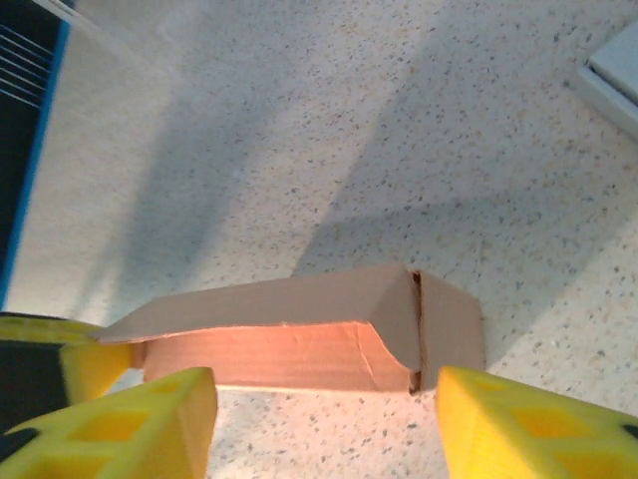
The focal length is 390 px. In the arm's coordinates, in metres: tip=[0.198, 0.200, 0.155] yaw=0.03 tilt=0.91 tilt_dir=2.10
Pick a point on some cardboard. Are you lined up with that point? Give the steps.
Cardboard: at (377, 328)
Spot straight below the gripper: (394, 382)
Offset right in the picture ~ 0.006 m (as if seen from straight overhead; perspective puts the point's pixel left of the landing spot)
Offset up in the picture ~ 0.016 m
Picture right, in the arm's axes = (cos(yaw), sin(yaw)) = (cos(0.03), sin(0.03)) = (1.000, 0.030)
Picture up, in the arm's axes = (-sin(yaw), cos(yaw)) = (-0.030, 1.000)
Move = offset right * picture right + offset up * picture up = 0.006 * (1.000, 0.030) + 0.016 * (-0.030, 1.000) = (0.006, 0.016) m
New position = tip + move = (0.198, 0.200) + (0.006, 0.016) = (0.204, 0.216) m
Length of the move = sqrt(0.006**2 + 0.016**2) = 0.017 m
Lined up (within 0.02 m)? 0.017 < 0.02, so yes
